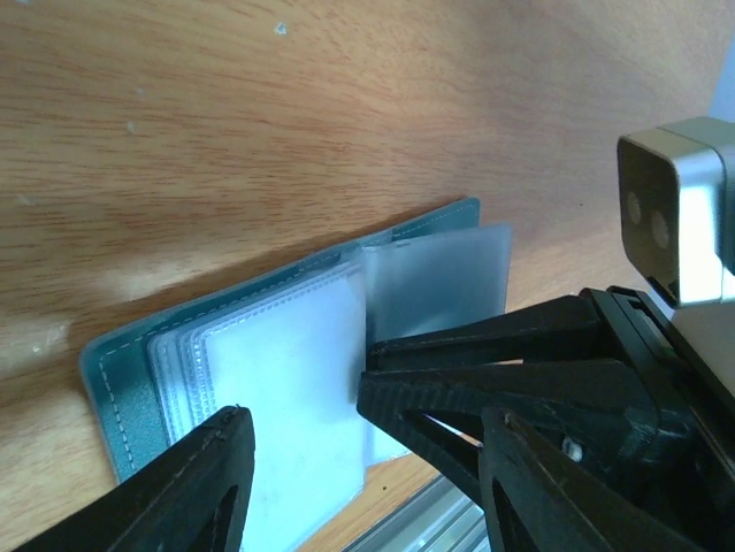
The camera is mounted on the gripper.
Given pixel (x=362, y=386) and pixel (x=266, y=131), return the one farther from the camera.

pixel (x=362, y=386)

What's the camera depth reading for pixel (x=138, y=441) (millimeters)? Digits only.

105

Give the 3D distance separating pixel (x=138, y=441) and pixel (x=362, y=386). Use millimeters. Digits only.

66

